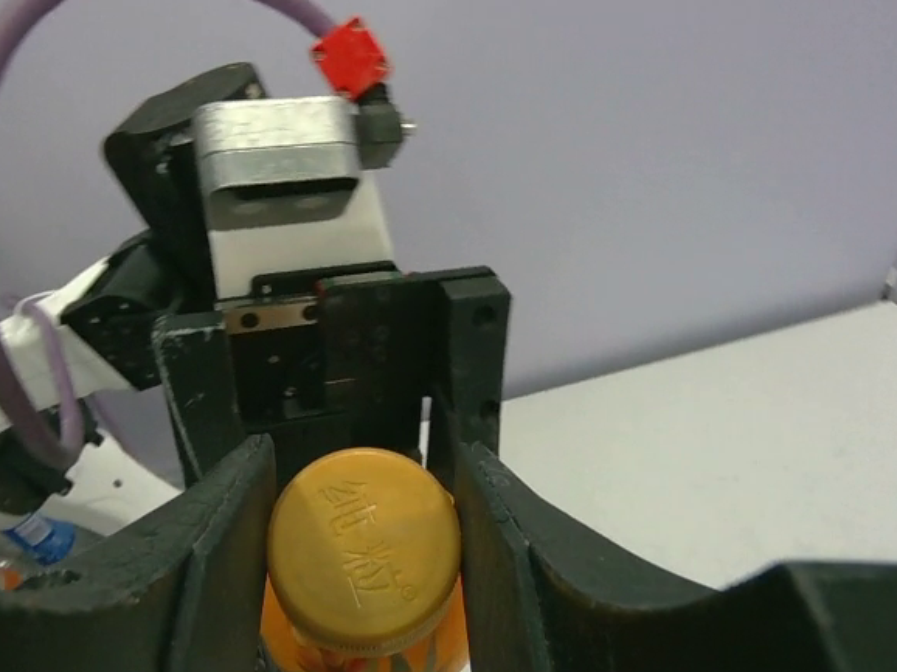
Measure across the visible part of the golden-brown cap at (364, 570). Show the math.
Actual span ≈ 4.0 cm
Endpoints: (364, 449), (364, 655)
Span in the image = 655 − 449 = 206 px
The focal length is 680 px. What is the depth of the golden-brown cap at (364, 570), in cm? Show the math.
Depth = focal length × actual span / span in the image = 680 × 4.0 / 206 = 13.2 cm
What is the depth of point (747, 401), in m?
0.786
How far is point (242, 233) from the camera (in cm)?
21.4
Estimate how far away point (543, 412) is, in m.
0.843
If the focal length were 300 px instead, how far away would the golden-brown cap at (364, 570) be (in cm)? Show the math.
Depth = focal length × actual span / span in the image = 300 × 4.0 / 206 = 5.8 cm
